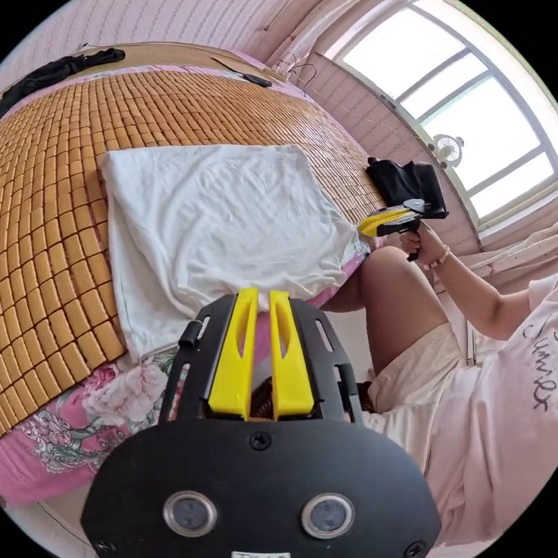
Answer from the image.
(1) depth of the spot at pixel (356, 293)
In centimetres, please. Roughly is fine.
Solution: The camera is 53 centimetres from the spot at pixel (356, 293).
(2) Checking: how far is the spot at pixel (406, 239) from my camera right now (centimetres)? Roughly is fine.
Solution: 34 centimetres from the camera.
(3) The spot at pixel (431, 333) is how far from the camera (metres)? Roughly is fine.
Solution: 0.34 metres, roughly.
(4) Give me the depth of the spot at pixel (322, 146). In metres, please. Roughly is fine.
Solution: Approximately 0.66 metres.
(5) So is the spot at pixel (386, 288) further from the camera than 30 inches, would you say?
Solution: No.
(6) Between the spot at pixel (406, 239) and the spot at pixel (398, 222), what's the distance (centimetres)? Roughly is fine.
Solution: Straight line: 7 centimetres.
